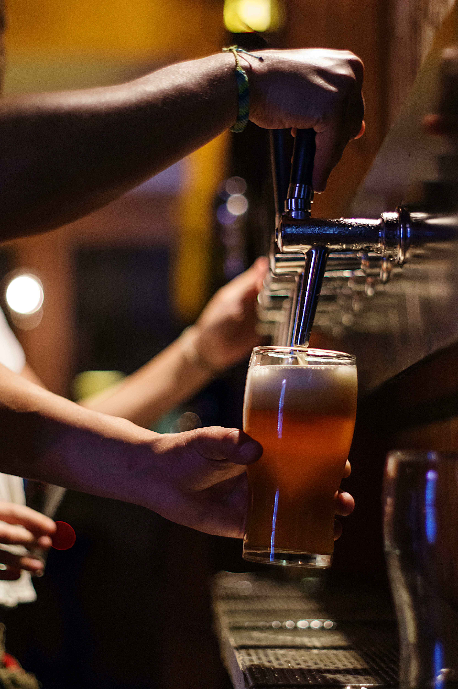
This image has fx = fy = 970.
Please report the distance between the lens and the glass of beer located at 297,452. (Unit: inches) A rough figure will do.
Looks like 27 inches.
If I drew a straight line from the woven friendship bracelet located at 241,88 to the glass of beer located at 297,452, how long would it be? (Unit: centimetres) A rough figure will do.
26 centimetres
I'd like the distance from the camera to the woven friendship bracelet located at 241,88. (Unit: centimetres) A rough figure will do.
68 centimetres, roughly.
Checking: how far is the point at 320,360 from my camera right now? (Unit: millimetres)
Close to 688 millimetres.
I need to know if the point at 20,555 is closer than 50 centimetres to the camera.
No
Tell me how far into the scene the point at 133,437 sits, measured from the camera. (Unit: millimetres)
Looks like 737 millimetres.
